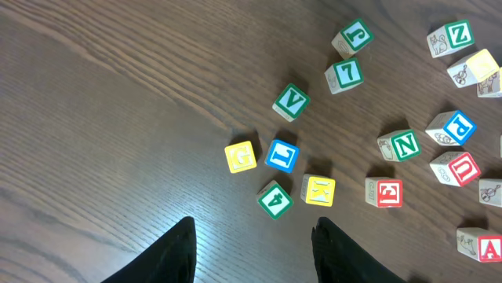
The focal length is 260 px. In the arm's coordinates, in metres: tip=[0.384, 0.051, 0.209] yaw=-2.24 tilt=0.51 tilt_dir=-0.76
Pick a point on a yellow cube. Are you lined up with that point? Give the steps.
Yellow cube: at (239, 152)
Where the gripper would land: (243, 179)
Gap right in the image ≈ -0.004 m
Gap up in the image ≈ 0.033 m
Image right, in the arm's axes = (cos(yaw), sin(yaw)) = (cos(-2.24), sin(-2.24)) = (-0.620, -0.784)
Image up, in the arm's axes = (-sin(yaw), cos(yaw)) = (0.784, -0.620)
Move = gap right × image right + gap up × image up = -0.004 × (-0.620, -0.784) + 0.033 × (0.784, -0.620) = (0.028, -0.017) m
Target = tip + move = (0.384, 0.051) + (0.028, -0.017) = (0.412, 0.034) m
Distance to move = √(0.028² + (-0.017)²) = 0.033 m
Lined up (within 0.02 m)? 0.033 ≥ 0.02, so no
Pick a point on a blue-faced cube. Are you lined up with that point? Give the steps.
Blue-faced cube: at (283, 153)
Where the gripper would land: (243, 179)
Gap right in the image ≈ 0.044 m
Gap up in the image ≈ 0.031 m
Image right, in the arm's axes = (cos(yaw), sin(yaw)) = (cos(-2.24), sin(-2.24)) = (-0.620, -0.784)
Image up, in the arm's axes = (-sin(yaw), cos(yaw)) = (0.784, -0.620)
Move = gap right × image right + gap up × image up = 0.044 × (-0.620, -0.784) + 0.031 × (0.784, -0.620) = (-0.003, -0.054) m
Target = tip + move = (0.384, 0.051) + (-0.003, -0.054) = (0.381, -0.003) m
Distance to move = √((-0.003)² + (-0.054)²) = 0.054 m
Lined up (within 0.02 m)? 0.054 ≥ 0.02, so no
